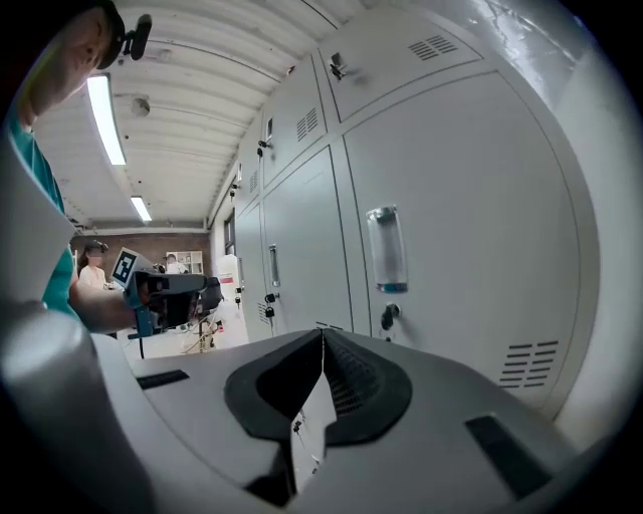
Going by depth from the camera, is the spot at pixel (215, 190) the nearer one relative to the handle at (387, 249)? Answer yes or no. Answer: no
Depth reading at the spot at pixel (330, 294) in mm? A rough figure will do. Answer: 256
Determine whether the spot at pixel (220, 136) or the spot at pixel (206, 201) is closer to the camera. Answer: spot at pixel (220, 136)
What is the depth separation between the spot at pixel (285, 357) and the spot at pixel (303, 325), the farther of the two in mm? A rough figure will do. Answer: 241
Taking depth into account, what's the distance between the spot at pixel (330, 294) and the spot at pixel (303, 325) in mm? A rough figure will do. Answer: 115
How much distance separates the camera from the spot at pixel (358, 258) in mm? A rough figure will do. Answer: 215
